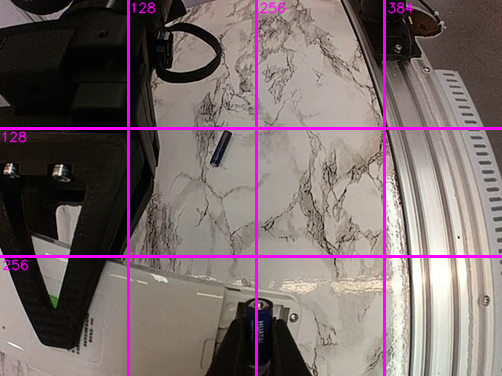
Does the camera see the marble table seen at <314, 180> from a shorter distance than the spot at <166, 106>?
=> yes
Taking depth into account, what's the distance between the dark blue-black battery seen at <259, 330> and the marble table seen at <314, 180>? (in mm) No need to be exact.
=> 190
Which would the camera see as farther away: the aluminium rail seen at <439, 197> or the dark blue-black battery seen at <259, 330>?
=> aluminium rail
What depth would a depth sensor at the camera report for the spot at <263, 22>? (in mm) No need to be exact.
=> 378
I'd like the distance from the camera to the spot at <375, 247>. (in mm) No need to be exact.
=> 216
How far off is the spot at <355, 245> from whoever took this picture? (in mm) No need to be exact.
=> 222
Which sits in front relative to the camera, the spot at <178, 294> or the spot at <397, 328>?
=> spot at <178, 294>
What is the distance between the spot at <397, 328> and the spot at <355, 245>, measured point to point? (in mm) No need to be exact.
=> 86
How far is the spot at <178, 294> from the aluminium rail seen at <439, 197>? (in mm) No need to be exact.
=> 245
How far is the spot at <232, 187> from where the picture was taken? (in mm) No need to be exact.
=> 274
